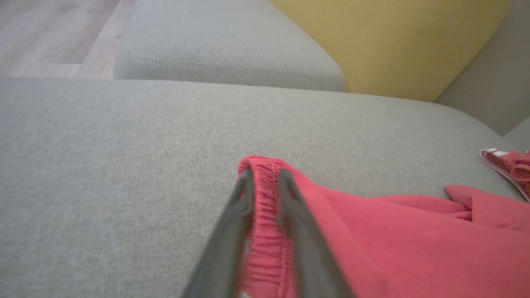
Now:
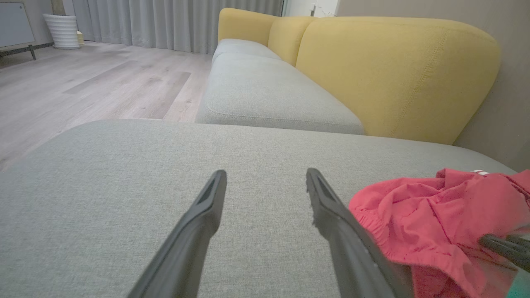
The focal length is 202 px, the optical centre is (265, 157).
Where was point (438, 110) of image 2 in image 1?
[434, 61]
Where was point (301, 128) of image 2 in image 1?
[270, 80]
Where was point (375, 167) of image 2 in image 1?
[382, 153]
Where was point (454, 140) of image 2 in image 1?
[438, 94]
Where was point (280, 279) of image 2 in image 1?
out of view
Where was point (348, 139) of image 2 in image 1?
[338, 103]
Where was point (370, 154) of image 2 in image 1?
[371, 128]
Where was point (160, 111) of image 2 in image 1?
[79, 53]
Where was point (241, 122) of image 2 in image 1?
[182, 72]
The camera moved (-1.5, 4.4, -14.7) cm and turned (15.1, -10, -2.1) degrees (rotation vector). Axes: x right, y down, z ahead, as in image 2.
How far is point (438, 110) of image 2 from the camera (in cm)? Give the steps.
Same point in image 1: (434, 61)
Lens distortion: too large to triangulate
Depth by eye ≈ 61.1 cm
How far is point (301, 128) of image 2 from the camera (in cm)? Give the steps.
Same point in image 1: (270, 80)
Lens distortion: small
With the camera's turn undone = (270, 80) rotated by (-15.1, 10, 2.1) degrees = (306, 137)
Parallax in y = 137 - 128 = 9 px, too small to triangulate
Depth by eye ≈ 63.7 cm
